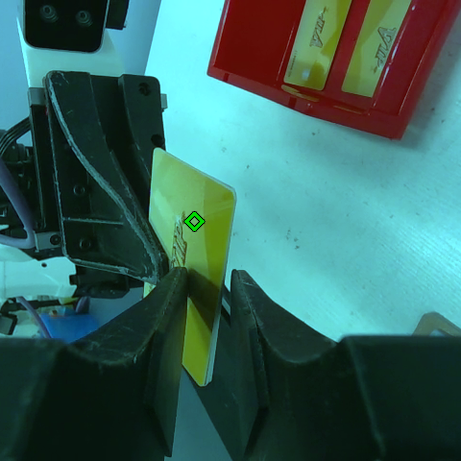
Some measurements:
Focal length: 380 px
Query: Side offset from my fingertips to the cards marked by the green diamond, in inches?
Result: 0.2 in to the left
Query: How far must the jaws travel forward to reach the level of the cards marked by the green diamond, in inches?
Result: 0.3 in
